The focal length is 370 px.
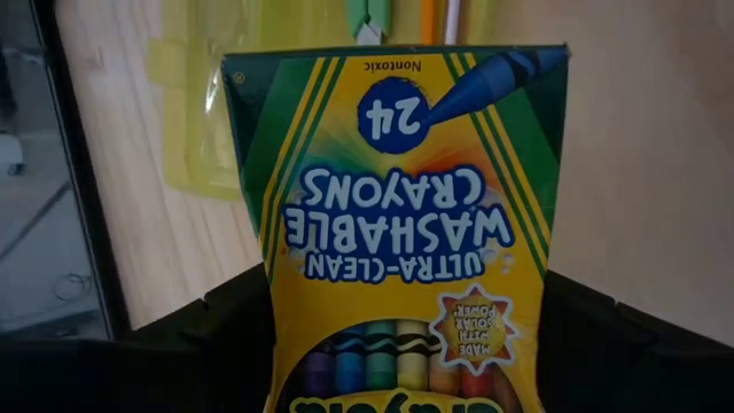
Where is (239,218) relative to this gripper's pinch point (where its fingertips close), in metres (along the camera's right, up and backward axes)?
(-0.117, 0.013, -0.194)

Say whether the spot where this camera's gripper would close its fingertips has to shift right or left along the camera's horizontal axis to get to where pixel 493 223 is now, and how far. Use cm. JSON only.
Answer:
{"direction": "right", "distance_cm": 1.9}

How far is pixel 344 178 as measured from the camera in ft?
0.283

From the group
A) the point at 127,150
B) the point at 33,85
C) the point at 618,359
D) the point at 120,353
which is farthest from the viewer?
the point at 33,85

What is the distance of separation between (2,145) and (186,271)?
377mm

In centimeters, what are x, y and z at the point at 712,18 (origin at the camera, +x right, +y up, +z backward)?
(13.6, 7.6, -14.6)

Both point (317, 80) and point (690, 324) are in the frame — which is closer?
point (317, 80)

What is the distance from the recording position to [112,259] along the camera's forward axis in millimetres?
424

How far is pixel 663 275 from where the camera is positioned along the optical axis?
16.0 cm

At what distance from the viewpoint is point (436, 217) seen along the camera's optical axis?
87 millimetres

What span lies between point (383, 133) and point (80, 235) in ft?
1.586

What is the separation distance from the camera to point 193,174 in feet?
1.083

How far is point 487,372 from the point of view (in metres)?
0.092

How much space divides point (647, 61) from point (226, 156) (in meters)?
0.280

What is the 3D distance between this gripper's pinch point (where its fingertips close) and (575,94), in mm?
129

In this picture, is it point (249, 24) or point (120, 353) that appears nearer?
point (120, 353)

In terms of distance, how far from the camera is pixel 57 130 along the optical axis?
1.454ft

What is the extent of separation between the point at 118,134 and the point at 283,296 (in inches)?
16.41

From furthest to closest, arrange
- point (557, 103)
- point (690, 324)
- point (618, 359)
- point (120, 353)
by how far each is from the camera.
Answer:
point (690, 324) → point (557, 103) → point (618, 359) → point (120, 353)

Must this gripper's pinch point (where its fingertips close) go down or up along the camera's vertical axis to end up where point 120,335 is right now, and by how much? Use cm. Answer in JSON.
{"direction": "down", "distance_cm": 12.0}

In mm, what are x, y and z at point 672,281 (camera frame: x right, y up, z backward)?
(131, -31, -158)

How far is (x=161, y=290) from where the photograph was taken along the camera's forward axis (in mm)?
379

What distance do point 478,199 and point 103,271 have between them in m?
0.468

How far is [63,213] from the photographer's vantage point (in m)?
0.444

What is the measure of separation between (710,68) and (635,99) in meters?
0.026

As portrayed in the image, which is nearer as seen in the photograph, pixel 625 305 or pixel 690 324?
pixel 625 305

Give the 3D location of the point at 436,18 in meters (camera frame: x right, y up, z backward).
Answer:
(0.035, 0.102, -0.196)
